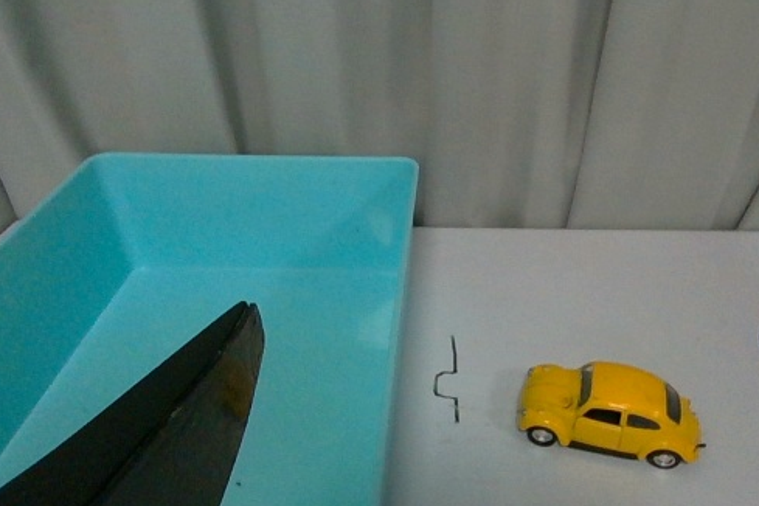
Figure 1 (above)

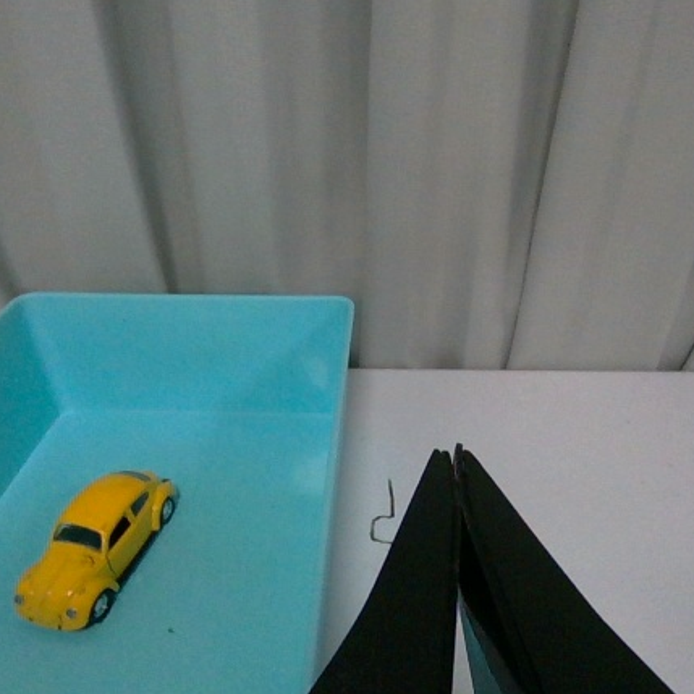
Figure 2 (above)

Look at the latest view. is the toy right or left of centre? left
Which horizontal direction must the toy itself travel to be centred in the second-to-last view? left
